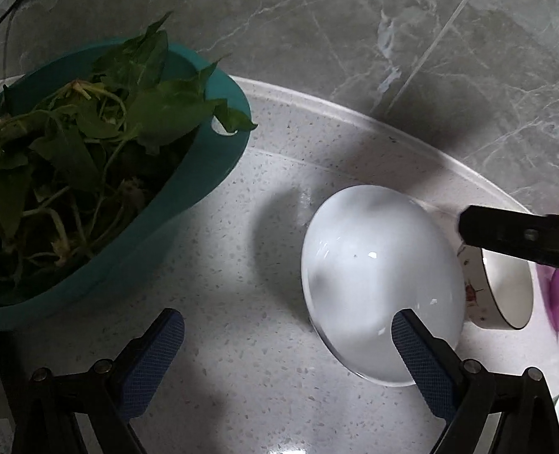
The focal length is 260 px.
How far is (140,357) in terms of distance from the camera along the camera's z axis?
0.231 feet

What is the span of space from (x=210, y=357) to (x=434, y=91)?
1.235ft

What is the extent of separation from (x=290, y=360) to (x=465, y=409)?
8.30 inches

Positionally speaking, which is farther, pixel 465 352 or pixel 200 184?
pixel 465 352

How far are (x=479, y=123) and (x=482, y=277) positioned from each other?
201mm

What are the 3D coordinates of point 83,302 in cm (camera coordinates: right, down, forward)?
(-21.1, 7.5, 20.8)

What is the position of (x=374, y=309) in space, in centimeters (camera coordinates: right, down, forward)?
(10.1, 8.7, 25.2)

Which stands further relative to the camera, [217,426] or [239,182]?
[239,182]

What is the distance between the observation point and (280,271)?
0.27 meters

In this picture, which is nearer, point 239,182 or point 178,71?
point 178,71

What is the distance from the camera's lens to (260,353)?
9.01 inches

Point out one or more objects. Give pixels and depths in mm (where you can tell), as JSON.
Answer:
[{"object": "teal colander", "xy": [196, 179], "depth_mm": 142}, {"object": "cream bowl", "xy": [503, 288]}, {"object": "grey marbled wall", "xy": [443, 54], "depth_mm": 189}, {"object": "white bowl", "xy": [379, 284], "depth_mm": 264}]

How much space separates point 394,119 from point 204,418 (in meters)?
0.39

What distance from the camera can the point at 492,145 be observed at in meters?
0.26

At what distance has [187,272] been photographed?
250mm

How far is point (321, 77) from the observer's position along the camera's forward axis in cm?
25.1

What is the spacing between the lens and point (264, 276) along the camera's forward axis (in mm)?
267

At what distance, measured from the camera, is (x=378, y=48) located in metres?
0.21
